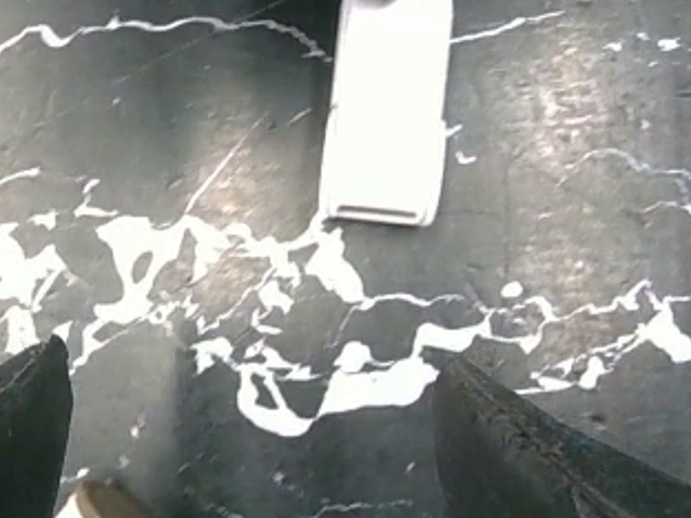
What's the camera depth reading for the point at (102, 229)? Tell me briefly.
22.3 cm.
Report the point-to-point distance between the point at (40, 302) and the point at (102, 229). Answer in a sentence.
The distance is about 2.5 cm.
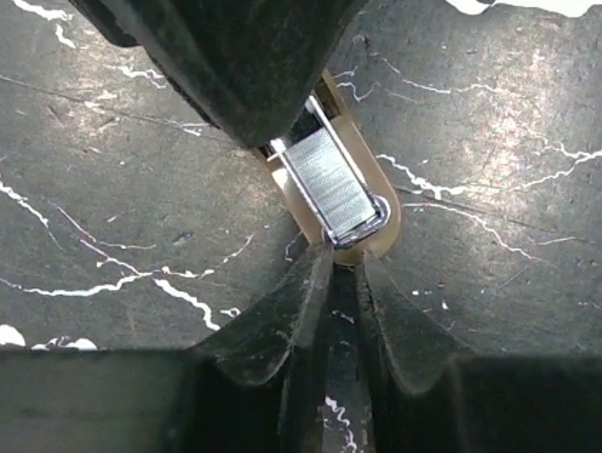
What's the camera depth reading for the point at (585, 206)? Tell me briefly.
15.4 cm.
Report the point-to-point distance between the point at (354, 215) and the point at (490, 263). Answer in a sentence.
The distance is about 4.4 cm.
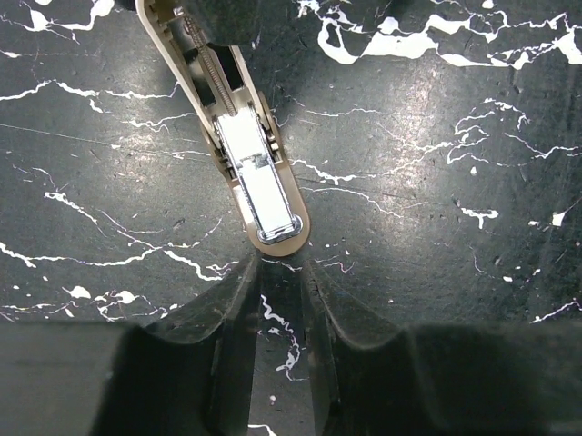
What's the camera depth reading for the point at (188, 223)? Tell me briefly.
16.1 cm.
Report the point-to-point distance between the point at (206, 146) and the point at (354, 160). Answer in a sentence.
The distance is about 6.6 cm.
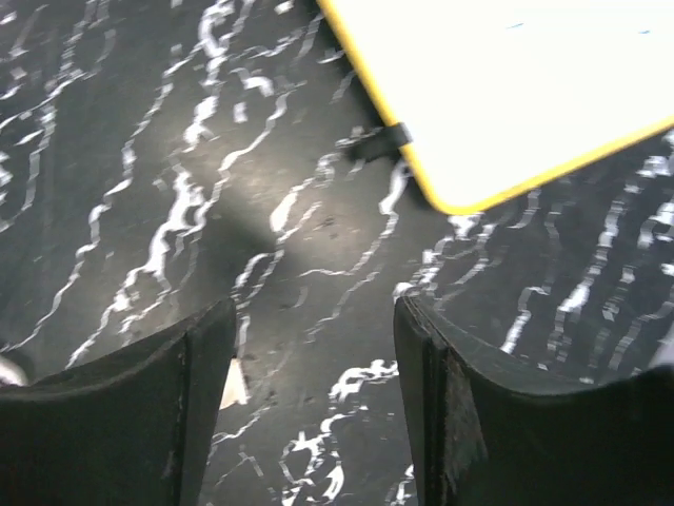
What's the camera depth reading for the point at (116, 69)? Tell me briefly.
22.7 cm.
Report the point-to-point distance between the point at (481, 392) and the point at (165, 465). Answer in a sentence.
The distance is about 6.6 cm.
